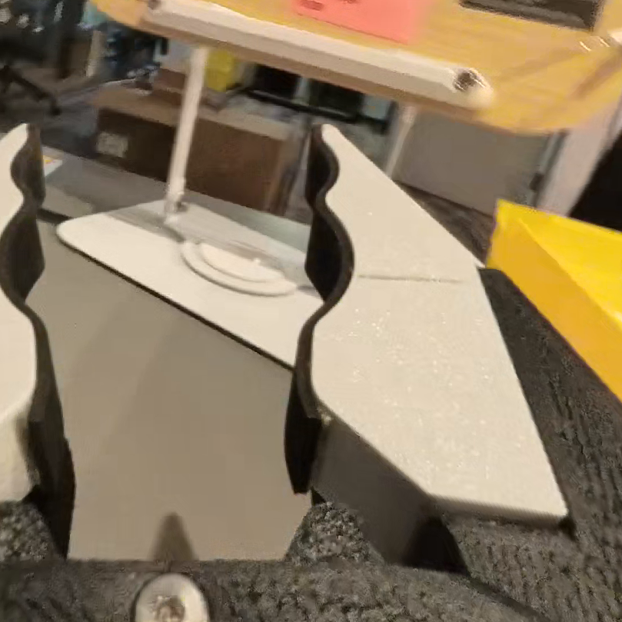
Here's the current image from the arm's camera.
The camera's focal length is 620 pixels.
the spot at [101, 113] depth value: 297 cm.
the spot at [583, 4] depth value: 35 cm.
the spot at [88, 486] depth value: 23 cm.
the spot at [177, 78] depth value: 303 cm.
the spot at [145, 151] depth value: 301 cm.
the spot at [538, 188] depth value: 416 cm.
sensor-to-spot at [600, 3] distance: 35 cm.
